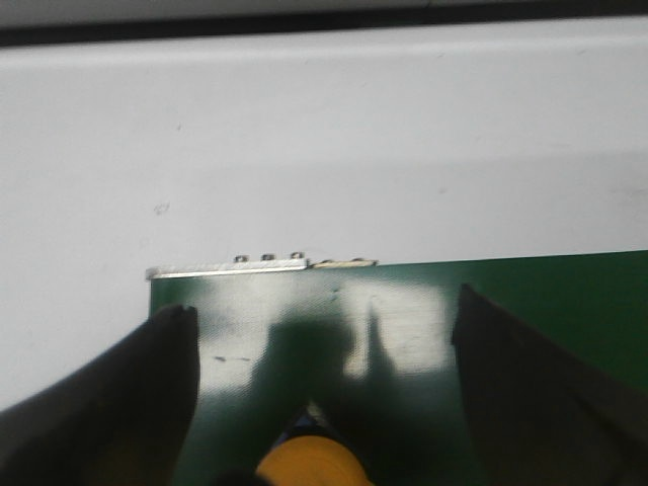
I need to know which of the spot at pixel x=166, y=217 and the spot at pixel x=102, y=454 is farther from the camera.
I'd go with the spot at pixel x=166, y=217.
Estimate the depth separation of the spot at pixel x=218, y=429 relative to the spot at pixel x=92, y=361. Roughly is fine.
14 centimeters farther.
Give me the range from the camera to the spot at pixel x=365, y=168. Roughly is fine.
32 centimeters.
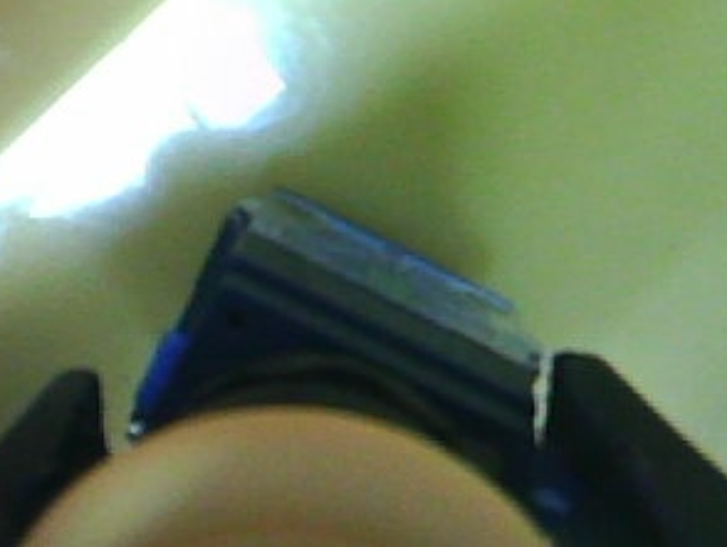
I need to know which of the spot at pixel x=485, y=189 and the spot at pixel x=310, y=298 is farther from the camera.
I'd go with the spot at pixel x=485, y=189.
Estimate the depth separation of the spot at pixel x=102, y=365 relative to the spot at pixel x=80, y=422. Roughly is fine.
5 centimeters farther.
Give me the range from the camera to the spot at pixel x=560, y=243. Roughly is fine.
15 centimeters.
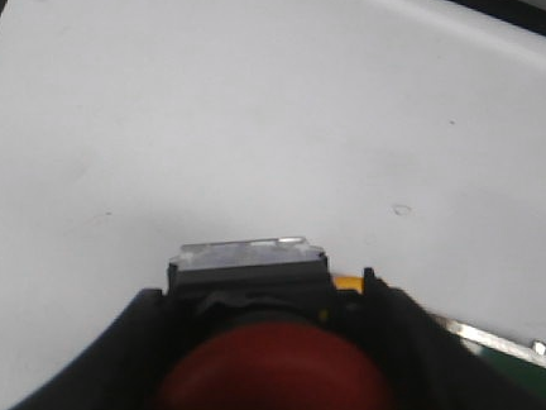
I need to know which of the spot at pixel x=420, y=370 and the spot at pixel x=148, y=230 is farther from the camera.
I'd go with the spot at pixel x=148, y=230.
Give me the range from the camera to the spot at pixel x=339, y=196. Roughly is fine.
33 centimeters.
